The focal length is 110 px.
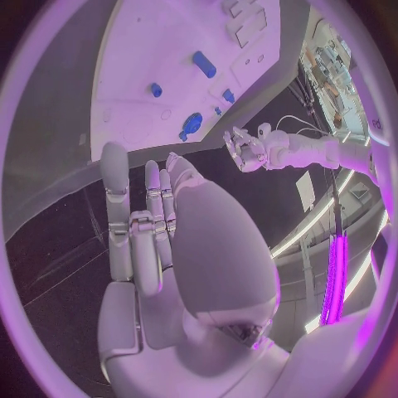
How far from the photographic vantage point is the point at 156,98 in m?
0.157

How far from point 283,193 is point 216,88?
1.101m

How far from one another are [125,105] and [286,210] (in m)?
1.317

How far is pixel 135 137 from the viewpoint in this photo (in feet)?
0.669

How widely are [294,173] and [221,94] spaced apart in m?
1.138

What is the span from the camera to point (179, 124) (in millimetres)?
264

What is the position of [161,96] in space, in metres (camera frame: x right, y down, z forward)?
(-0.059, -0.143, 0.160)

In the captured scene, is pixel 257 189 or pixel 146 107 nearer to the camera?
pixel 146 107

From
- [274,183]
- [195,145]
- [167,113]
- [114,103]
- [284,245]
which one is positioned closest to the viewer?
[114,103]

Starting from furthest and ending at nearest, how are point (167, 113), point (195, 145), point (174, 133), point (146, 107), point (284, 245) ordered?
point (284, 245) → point (195, 145) → point (174, 133) → point (167, 113) → point (146, 107)

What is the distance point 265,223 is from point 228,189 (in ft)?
1.531

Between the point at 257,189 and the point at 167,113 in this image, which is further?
the point at 257,189

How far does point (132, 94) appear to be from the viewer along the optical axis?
0.400 feet

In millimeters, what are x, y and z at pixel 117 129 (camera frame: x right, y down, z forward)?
(-135, -96, 154)

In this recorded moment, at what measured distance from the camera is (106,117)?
12.0 centimetres

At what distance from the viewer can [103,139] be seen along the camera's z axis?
14.4 cm

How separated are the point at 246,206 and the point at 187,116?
3.136 feet

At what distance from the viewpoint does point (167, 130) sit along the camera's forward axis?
25.5 centimetres

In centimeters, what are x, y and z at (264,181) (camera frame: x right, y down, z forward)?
(66.8, -13.4, 95.6)

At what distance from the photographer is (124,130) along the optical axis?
0.167m

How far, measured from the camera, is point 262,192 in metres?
0.970

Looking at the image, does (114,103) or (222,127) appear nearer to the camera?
(114,103)

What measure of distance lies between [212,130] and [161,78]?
339 mm
